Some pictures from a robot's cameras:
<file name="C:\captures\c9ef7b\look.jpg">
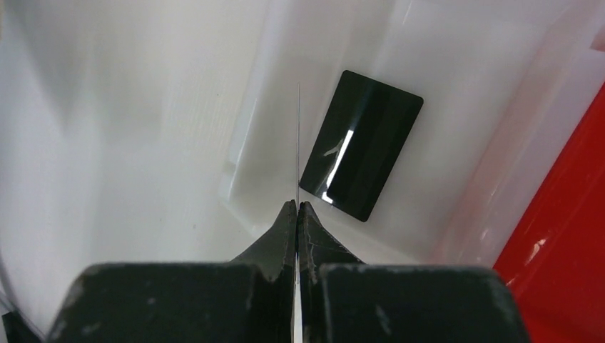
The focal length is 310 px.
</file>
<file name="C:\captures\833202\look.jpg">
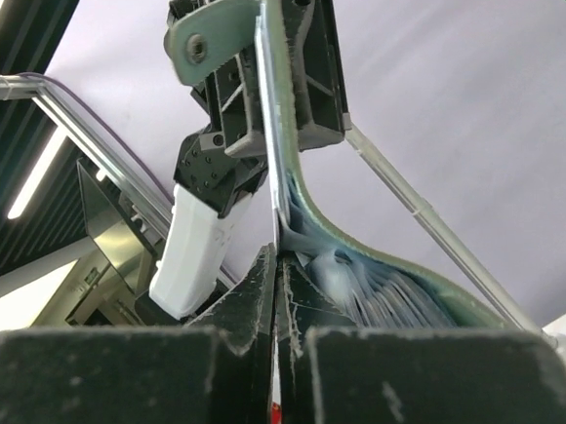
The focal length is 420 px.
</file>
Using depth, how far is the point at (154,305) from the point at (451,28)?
~52.7 cm
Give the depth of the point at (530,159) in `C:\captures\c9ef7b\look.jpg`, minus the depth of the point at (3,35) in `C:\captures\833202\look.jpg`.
-187.8 cm
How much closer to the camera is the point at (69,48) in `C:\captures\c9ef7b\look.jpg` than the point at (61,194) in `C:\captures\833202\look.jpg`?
348.7 cm
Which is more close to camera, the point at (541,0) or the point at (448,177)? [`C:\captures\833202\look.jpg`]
The point at (541,0)
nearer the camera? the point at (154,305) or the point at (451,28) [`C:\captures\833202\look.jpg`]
The point at (154,305)
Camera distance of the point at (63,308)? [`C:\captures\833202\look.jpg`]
~480.0 cm
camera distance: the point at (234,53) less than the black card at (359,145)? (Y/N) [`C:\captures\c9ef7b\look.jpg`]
N
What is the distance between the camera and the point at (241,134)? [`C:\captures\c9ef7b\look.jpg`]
~24.2 cm
